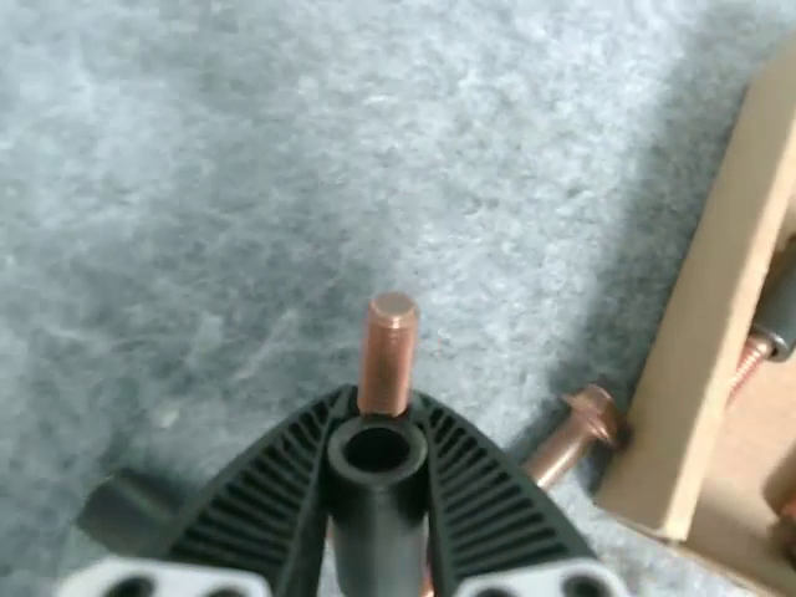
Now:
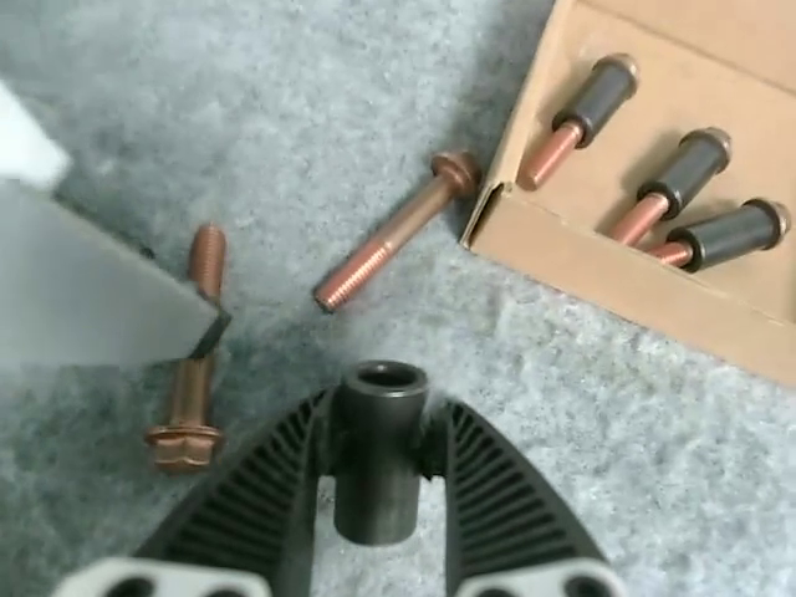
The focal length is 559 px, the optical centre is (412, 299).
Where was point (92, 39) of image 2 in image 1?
[147, 218]
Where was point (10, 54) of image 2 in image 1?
[51, 247]
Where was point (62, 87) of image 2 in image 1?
[116, 296]
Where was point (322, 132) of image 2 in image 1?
[423, 342]
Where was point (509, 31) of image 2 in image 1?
[676, 156]
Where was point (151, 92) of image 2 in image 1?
[218, 296]
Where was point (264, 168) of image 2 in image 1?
hidden
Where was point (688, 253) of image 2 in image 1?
out of view
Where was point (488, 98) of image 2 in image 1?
[640, 272]
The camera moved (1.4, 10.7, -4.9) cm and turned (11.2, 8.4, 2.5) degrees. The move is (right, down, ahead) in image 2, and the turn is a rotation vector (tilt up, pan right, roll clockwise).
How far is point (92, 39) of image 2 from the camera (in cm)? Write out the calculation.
In image 1: (147, 218)
Lens distortion: small
With the camera's turn undone = (147, 218) rotated by (-11.2, -8.4, -2.5) degrees = (40, 340)
Parallax in y = 340 - 39 = 301 px
Pixels from centre = 340 - 299 = 41 px
Depth = (focal length * move down - pixels from centre * move ahead) / parallax = (559 * 10.7 - 41 * (-4.9)) / 301 = (5981.3 - (-200.9)) / 301 = 6182.2 / 301 = 20.5 cm
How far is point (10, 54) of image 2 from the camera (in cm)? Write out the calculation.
In image 1: (51, 247)
Lens distortion: small
With the camera's turn undone = (51, 247) rotated by (-11.2, -8.4, -2.5) degrees = (-80, 377)
Parallax in y = 377 - 54 = 323 px
Pixels from centre = 377 - 299 = 78 px
Depth = (focal length * move down - pixels from centre * move ahead) / parallax = (559 * 10.7 - 78 * (-4.9)) / 323 = (5981.3 - (-382.2)) / 323 = 6363.5 / 323 = 19.7 cm
